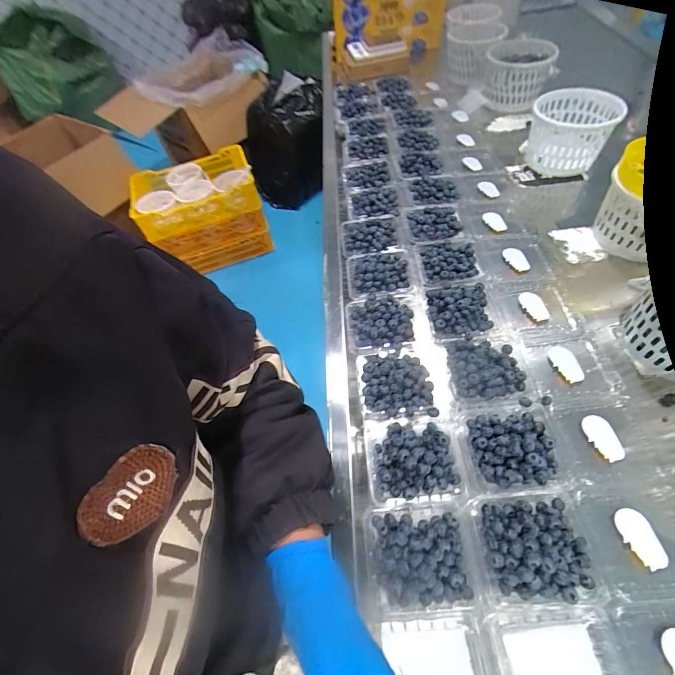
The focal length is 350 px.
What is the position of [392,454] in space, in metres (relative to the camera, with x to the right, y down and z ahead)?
(0.074, 0.158, 0.475)

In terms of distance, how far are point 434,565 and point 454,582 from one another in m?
0.031

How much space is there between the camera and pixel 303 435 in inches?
11.87

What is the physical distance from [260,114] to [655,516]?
2.297 m

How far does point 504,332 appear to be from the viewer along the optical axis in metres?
0.600

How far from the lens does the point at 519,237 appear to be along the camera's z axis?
2.403ft

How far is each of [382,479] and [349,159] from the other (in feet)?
2.898

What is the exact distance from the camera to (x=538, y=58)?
1024 millimetres

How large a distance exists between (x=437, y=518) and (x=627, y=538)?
0.225 meters

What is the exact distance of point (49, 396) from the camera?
0.127 meters

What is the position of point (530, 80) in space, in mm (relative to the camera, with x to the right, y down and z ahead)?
(556, -739, 1009)

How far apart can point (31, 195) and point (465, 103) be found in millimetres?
1298

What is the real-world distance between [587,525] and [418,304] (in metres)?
0.403

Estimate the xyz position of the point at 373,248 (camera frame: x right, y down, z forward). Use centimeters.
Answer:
(7.4, -18.3, 72.5)

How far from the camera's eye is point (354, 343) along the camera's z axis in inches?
23.85

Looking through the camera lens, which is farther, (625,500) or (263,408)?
(625,500)

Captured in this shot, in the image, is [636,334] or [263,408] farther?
[636,334]

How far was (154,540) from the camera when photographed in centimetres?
16.1

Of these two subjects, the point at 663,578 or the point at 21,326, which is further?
the point at 663,578

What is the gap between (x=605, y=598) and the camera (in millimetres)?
383

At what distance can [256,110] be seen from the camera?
2.022 metres

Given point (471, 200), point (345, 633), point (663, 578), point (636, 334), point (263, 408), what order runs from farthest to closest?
point (471, 200) > point (636, 334) > point (663, 578) > point (263, 408) > point (345, 633)

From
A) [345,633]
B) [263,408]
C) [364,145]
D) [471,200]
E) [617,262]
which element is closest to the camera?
[345,633]
